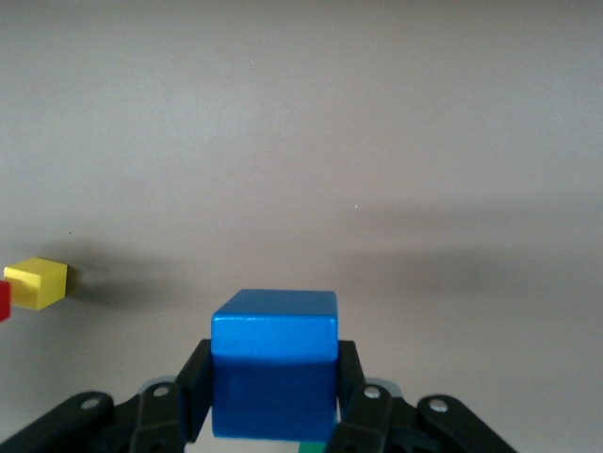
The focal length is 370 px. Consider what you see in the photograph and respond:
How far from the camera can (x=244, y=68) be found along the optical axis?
0.433 m

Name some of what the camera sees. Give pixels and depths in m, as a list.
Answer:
- blue block [274,373]: 0.138 m
- yellow cube [37,283]: 0.456 m

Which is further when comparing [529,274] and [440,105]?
[529,274]

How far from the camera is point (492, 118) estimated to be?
421 mm

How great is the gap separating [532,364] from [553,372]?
2.9 cm

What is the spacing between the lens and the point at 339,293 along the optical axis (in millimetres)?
478

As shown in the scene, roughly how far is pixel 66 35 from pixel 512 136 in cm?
55.0

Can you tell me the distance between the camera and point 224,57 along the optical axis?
43.3 cm

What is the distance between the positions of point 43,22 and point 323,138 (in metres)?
0.370

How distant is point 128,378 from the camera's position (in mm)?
532

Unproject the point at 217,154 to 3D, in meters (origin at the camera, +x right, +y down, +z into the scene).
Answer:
(-0.108, -0.092, 0.456)

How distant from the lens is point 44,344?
0.533 metres

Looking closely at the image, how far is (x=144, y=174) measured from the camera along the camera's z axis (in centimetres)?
46.9

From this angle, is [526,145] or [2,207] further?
[2,207]

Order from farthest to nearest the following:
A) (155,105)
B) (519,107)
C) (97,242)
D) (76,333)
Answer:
1. (76,333)
2. (97,242)
3. (155,105)
4. (519,107)

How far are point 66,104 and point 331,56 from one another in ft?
1.111

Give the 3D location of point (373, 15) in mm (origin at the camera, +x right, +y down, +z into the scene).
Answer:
(79, -241, 411)

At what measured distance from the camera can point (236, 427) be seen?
139 mm
